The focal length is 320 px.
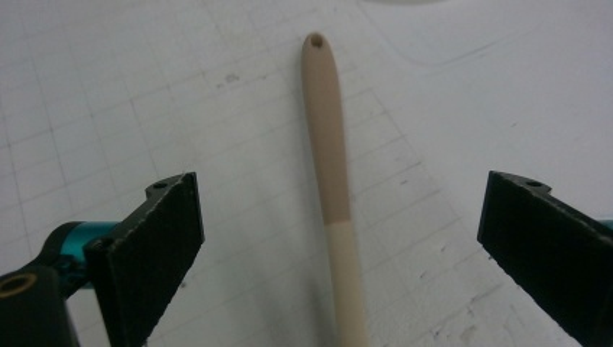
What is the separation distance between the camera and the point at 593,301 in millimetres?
63

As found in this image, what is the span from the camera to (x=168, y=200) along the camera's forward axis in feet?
0.257

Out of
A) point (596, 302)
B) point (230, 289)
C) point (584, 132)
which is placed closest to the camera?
point (596, 302)

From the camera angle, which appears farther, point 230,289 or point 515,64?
point 515,64

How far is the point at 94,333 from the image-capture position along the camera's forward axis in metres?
0.145

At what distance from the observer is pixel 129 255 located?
0.062 meters

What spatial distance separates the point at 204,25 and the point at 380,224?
179 mm

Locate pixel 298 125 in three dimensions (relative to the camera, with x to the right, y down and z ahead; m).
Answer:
(-0.005, -0.030, 0.197)

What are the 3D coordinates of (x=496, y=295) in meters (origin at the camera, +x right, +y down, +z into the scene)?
(0.100, 0.065, 0.165)

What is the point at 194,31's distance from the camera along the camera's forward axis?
0.709 feet

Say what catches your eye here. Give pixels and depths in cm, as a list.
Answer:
- wooden spoon (328, 166): 17.8 cm

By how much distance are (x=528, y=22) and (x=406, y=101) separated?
0.126 m

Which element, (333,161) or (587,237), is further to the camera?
(333,161)

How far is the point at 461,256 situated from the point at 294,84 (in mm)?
144

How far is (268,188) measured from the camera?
18.1 cm

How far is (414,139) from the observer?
7.74 inches

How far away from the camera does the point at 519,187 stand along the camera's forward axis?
0.268ft

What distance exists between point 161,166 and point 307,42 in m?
0.122
